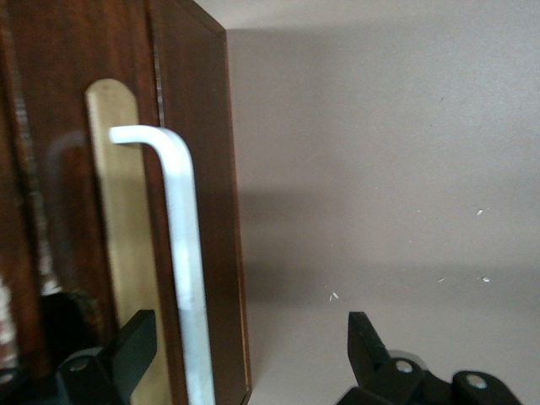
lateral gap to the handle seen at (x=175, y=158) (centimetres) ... 3 to the left
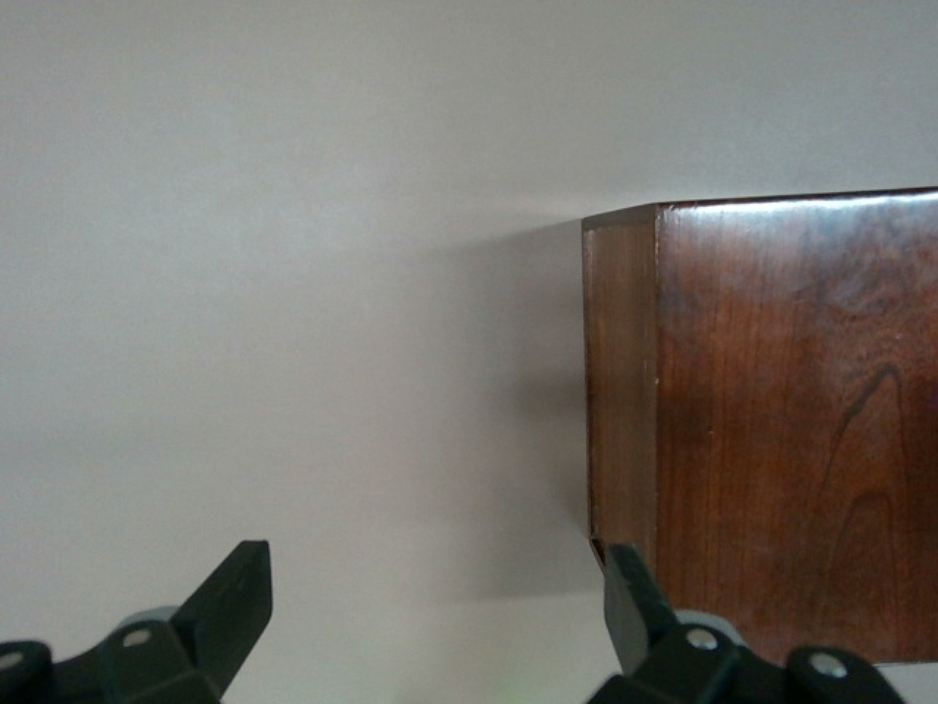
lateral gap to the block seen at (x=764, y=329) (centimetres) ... 20 to the right
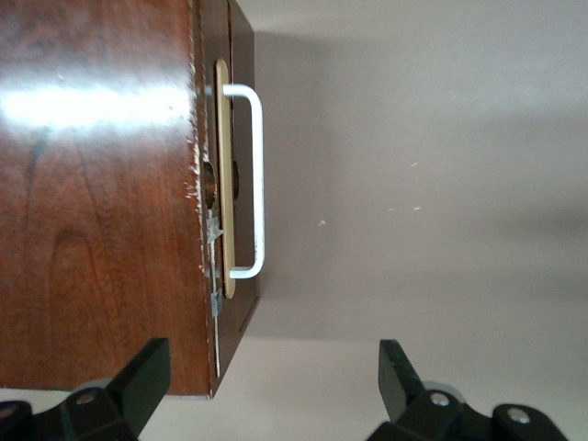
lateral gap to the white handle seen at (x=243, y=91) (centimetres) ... 3 to the left
